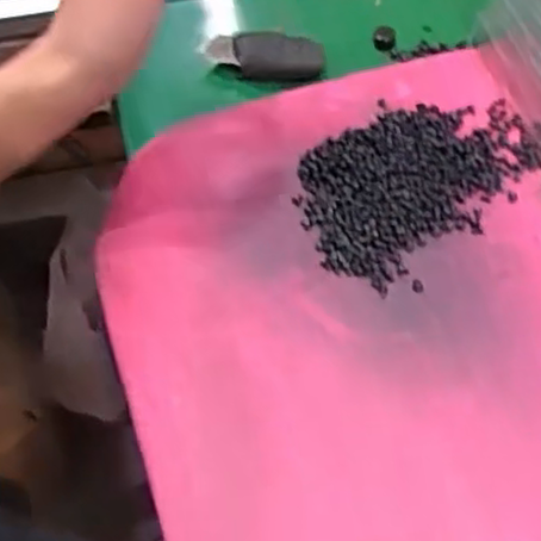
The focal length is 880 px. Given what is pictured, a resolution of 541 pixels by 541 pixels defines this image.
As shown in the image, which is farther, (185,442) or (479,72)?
(479,72)

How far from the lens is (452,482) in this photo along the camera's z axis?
15.22 inches

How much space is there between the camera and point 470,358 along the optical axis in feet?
1.38

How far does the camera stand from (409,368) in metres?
0.42

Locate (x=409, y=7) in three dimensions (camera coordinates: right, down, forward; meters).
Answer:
(0.089, -0.169, 0.550)

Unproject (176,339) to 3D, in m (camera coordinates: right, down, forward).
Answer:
(-0.045, 0.033, 0.431)

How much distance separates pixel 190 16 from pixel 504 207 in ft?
0.80

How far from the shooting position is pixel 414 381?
0.42m

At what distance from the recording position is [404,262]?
44.8 cm

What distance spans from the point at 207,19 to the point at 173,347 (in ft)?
0.79

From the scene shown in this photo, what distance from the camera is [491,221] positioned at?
18.19 inches

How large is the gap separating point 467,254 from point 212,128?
6.29 inches

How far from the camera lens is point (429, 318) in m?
0.43

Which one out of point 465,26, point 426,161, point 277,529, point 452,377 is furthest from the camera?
point 465,26

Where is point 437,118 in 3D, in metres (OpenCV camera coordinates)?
(0.096, -0.087, 0.492)

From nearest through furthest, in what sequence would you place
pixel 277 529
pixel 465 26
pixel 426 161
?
pixel 277 529, pixel 426 161, pixel 465 26

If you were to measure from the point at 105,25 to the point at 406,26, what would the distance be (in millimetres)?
227

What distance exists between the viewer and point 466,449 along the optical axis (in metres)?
0.40

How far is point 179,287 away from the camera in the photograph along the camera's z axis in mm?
445

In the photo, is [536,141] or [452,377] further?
[536,141]

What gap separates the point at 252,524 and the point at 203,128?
0.22 metres

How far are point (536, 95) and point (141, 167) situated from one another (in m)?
0.24

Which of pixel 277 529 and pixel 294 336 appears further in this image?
pixel 294 336
